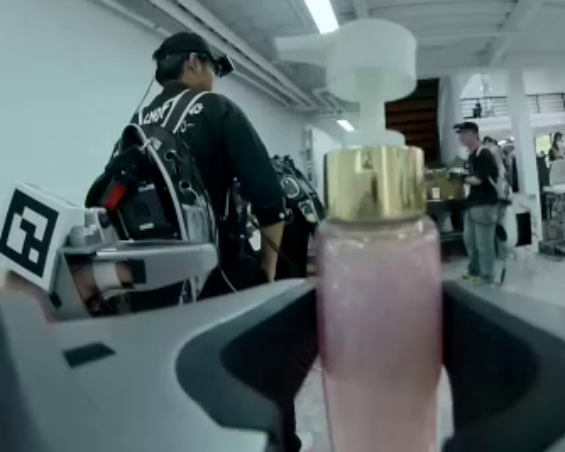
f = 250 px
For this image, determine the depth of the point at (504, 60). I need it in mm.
Roughly 2068 millimeters
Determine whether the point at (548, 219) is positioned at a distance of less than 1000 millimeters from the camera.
No
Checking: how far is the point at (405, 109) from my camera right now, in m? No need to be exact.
Roughly 3.63 meters
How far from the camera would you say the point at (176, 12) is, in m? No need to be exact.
Roughly 1.62 meters
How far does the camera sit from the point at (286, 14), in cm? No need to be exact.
Roughly 205 centimeters
